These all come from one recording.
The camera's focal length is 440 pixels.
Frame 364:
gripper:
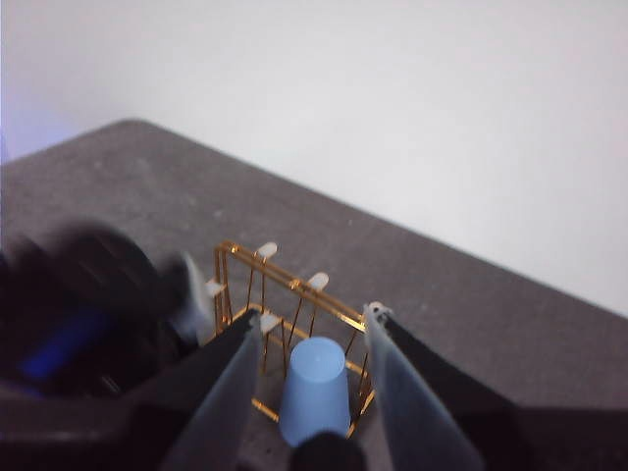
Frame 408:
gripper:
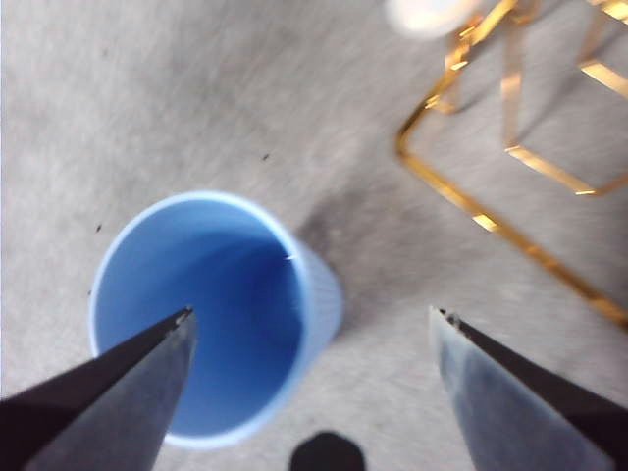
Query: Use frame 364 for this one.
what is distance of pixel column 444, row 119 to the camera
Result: approximately 73.6 cm
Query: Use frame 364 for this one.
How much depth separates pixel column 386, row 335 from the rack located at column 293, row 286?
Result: approximately 37.7 cm
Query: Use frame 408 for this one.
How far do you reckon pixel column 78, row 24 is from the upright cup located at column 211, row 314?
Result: approximately 24.1 cm
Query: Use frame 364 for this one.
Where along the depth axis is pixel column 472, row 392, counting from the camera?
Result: approximately 8.5 cm
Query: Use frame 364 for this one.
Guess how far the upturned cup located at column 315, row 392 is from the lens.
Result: approximately 43.3 cm
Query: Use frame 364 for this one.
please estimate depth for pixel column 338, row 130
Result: approximately 84.0 cm
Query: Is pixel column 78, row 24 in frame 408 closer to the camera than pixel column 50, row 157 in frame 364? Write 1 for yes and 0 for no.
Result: 1
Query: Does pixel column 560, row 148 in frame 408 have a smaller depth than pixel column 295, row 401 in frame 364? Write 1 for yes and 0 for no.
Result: 1
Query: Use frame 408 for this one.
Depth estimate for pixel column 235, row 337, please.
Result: approximately 22.5 cm
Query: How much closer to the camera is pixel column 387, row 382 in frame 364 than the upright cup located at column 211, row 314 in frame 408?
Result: 10.4 cm
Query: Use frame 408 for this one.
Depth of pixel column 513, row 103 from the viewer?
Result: approximately 22.7 cm
